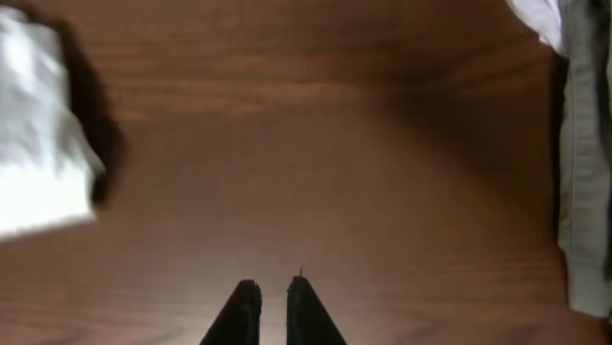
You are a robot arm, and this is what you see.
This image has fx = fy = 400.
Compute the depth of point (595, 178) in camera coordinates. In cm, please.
29.5 cm
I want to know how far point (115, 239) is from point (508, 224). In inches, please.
12.5 in
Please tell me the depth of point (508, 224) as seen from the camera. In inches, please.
12.7 in
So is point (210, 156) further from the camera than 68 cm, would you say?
no
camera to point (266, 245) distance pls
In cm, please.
32.6 cm
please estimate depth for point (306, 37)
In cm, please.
34.9 cm
